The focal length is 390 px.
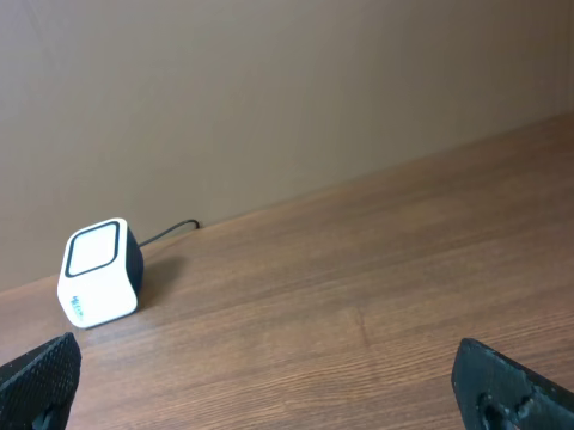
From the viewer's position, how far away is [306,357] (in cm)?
33.2

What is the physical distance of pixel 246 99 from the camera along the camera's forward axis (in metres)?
0.557

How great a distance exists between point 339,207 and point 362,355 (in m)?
0.271

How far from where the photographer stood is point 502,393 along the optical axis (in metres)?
0.078

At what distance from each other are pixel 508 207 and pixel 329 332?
0.255 meters

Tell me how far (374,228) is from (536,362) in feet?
0.765

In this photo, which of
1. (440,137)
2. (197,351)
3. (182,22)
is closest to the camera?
(197,351)

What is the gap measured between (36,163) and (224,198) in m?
0.289

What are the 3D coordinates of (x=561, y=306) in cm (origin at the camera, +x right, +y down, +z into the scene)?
(21.1, 7.0, 30.8)

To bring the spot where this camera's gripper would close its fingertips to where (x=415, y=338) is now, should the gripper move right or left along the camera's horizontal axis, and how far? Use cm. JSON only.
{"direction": "right", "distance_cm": 10.9}

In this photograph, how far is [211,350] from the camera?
373 mm

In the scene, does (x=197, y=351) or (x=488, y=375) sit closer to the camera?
(x=488, y=375)

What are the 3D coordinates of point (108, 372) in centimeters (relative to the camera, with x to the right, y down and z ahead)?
(-18.3, 16.1, 38.7)

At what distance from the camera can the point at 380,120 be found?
0.590 m

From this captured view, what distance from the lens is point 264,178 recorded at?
2.011 feet

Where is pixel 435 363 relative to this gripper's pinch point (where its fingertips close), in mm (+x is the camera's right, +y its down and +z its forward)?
(115, 76, 198)

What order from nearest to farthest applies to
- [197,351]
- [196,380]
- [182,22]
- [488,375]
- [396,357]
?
[488,375], [396,357], [196,380], [197,351], [182,22]

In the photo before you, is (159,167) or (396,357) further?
(159,167)

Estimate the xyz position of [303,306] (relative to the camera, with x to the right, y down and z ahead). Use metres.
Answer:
(0.016, 0.092, 0.393)

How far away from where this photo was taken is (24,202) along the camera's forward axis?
1.937 feet

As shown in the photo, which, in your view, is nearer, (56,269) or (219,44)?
(219,44)

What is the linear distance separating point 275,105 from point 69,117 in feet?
0.979

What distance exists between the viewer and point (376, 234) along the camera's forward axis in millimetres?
469

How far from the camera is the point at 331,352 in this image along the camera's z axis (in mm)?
330

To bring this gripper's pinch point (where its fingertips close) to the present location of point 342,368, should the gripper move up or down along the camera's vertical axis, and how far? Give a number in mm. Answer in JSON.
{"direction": "down", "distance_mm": 88}

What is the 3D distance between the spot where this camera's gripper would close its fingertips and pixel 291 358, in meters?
0.257

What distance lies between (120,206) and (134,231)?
0.160ft
